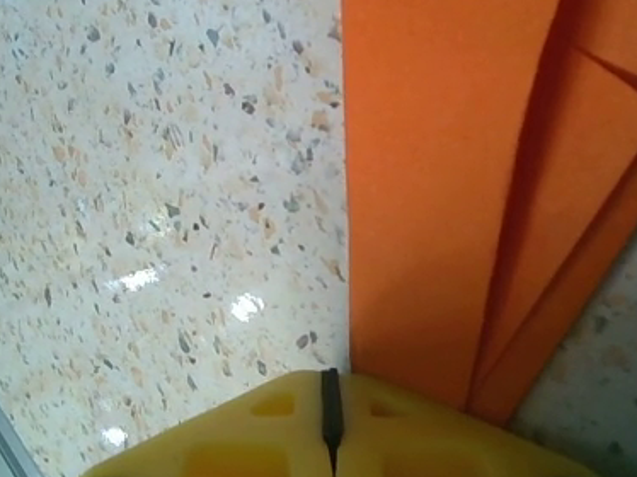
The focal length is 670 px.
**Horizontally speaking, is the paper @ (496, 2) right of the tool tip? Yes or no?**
Yes.

